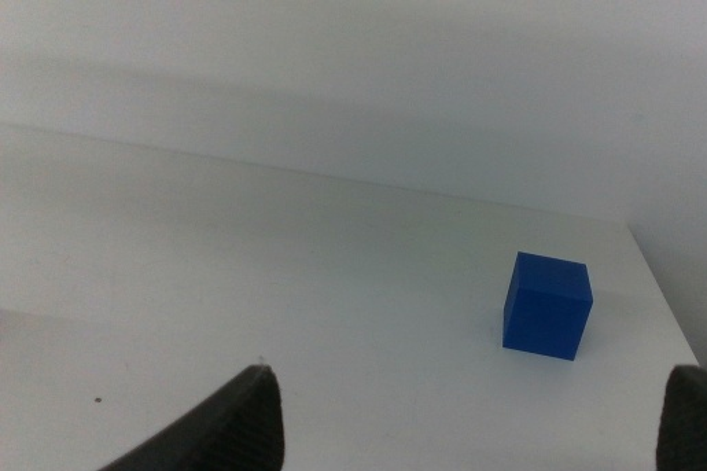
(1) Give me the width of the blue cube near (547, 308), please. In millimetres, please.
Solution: roughly 52 millimetres
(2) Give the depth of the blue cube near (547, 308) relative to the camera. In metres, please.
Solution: roughly 0.398 metres
